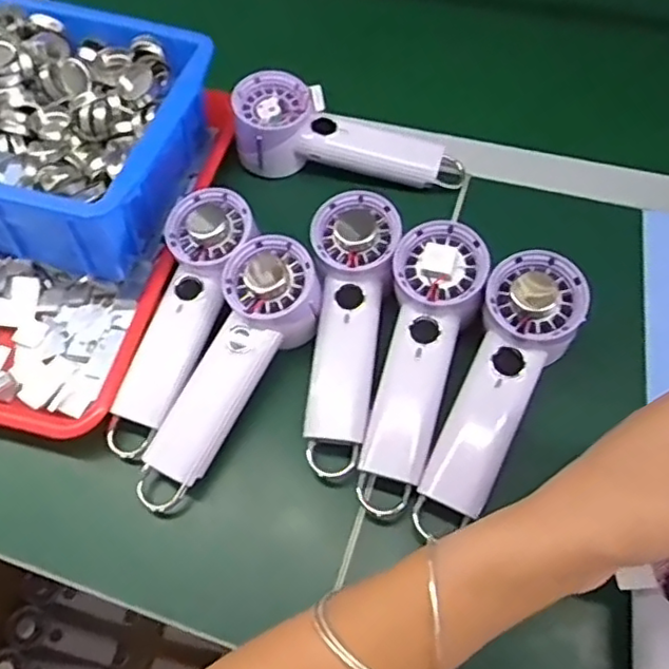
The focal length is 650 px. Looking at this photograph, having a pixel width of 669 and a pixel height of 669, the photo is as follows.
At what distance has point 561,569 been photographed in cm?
26.6

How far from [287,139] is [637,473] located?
14.92 inches

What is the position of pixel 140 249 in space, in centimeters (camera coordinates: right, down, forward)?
(-15.1, -6.6, 50.8)

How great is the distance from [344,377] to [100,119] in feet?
0.925

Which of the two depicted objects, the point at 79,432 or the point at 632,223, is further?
the point at 632,223

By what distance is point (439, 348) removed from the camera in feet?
1.430

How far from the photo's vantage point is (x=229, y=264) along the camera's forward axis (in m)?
0.455

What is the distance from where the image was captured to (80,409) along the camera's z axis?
1.531ft

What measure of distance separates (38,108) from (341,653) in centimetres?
46.1

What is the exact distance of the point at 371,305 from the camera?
45.5 cm

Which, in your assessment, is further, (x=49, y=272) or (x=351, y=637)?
(x=49, y=272)

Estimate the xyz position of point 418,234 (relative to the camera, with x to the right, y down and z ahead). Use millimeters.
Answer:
(58, -69, 453)

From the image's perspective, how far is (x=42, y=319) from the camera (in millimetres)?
507

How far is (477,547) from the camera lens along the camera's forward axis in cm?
27.5

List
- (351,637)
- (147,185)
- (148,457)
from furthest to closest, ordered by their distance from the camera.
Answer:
1. (147,185)
2. (148,457)
3. (351,637)

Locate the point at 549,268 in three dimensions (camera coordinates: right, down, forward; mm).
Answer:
(141, -43, 430)

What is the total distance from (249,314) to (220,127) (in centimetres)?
23.2

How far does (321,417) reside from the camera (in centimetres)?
43.8

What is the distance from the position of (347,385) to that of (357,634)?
0.187 metres

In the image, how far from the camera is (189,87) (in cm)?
50.6

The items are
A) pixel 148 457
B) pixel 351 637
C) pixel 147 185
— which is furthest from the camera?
pixel 147 185

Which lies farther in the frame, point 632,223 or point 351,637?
point 632,223

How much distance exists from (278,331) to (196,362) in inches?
2.41
